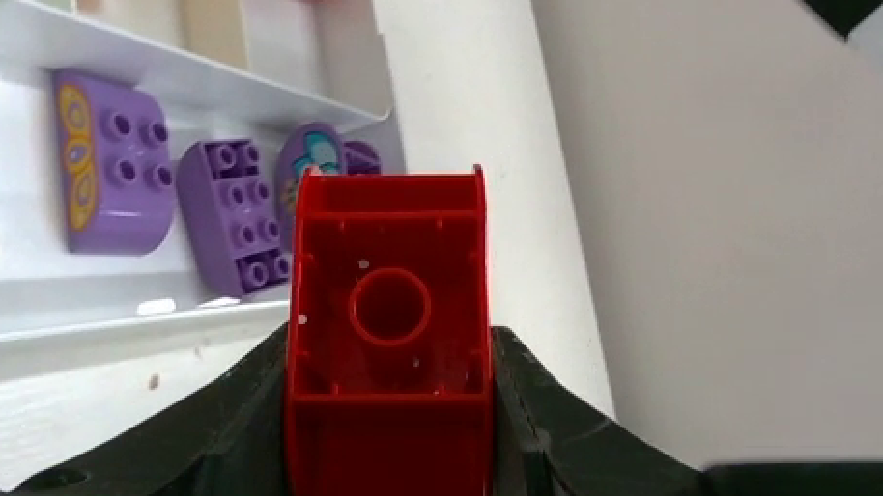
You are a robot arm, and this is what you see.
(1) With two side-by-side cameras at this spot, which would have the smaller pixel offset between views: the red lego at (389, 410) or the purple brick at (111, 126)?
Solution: The purple brick
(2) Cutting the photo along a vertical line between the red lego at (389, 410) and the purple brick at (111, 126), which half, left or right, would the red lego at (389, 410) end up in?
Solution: Right
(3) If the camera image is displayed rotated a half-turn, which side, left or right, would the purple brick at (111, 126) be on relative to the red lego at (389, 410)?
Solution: Right
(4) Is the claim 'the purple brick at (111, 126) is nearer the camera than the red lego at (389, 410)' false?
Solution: Yes
